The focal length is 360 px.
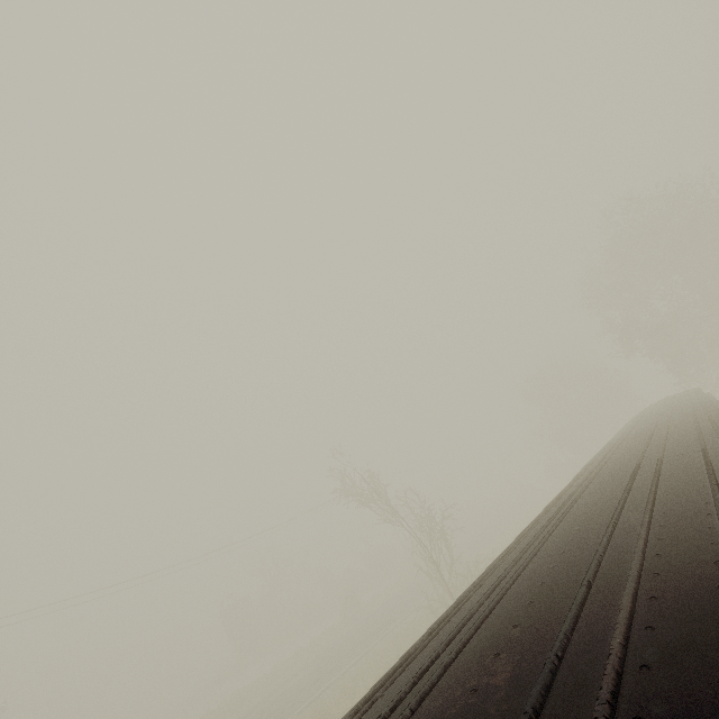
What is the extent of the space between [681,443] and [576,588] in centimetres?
540

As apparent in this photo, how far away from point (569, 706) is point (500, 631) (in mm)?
1000

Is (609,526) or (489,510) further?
(489,510)

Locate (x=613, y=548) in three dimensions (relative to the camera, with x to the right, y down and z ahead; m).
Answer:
(2.15, 1.60, 3.04)

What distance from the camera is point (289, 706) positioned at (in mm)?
20078

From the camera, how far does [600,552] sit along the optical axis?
2990 mm

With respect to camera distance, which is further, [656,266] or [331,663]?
[656,266]

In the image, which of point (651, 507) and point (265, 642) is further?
point (265, 642)

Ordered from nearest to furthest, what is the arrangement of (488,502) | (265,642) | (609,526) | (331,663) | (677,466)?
1. (609,526)
2. (677,466)
3. (331,663)
4. (265,642)
5. (488,502)

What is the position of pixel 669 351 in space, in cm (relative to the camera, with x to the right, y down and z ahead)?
(2283, -62, 2652)

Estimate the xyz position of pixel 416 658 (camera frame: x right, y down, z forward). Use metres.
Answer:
(0.50, 2.66, 3.19)

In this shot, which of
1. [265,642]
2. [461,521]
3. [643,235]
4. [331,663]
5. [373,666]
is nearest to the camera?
[373,666]
